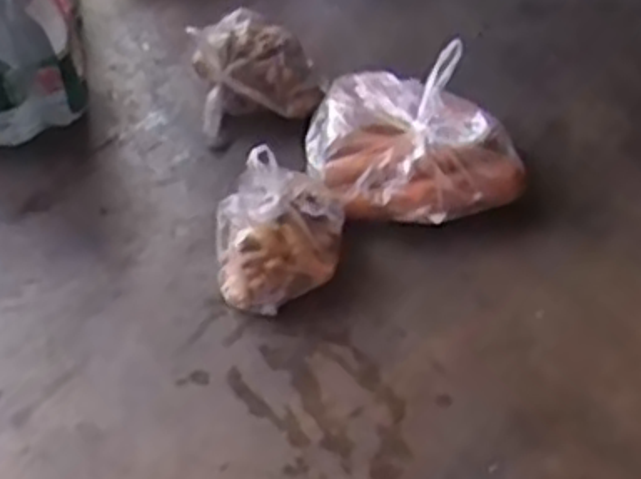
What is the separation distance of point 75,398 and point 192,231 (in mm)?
254

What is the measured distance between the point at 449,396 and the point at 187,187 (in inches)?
16.78

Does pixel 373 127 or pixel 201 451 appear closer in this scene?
pixel 201 451

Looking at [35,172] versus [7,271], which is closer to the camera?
[7,271]

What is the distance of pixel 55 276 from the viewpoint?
43.70 inches

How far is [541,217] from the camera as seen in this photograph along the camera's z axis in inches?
46.36

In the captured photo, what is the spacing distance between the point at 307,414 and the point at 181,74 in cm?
57.4

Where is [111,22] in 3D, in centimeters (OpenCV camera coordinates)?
(-31.9, -33.1, 143.2)

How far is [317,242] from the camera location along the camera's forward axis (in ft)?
3.600

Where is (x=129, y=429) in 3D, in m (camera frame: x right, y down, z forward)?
(-0.201, 0.200, 1.005)

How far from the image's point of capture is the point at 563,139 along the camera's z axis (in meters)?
1.258

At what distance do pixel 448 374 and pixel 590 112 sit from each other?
1.532 ft

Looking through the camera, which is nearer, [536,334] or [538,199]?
[536,334]

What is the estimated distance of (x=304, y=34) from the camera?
145.6 centimetres

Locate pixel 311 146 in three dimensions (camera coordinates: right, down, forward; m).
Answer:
(-0.012, -0.119, 1.212)

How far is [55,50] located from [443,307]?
0.571 m

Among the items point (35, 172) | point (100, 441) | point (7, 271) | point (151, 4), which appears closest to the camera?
point (100, 441)

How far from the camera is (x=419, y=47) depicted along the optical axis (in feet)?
4.666

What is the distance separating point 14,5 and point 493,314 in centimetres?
66.5

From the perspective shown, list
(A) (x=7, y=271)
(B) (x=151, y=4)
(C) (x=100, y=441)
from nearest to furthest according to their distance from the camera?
(C) (x=100, y=441), (A) (x=7, y=271), (B) (x=151, y=4)

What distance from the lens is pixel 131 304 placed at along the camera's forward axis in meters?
1.082

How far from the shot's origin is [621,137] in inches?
49.92

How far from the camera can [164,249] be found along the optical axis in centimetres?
113.9
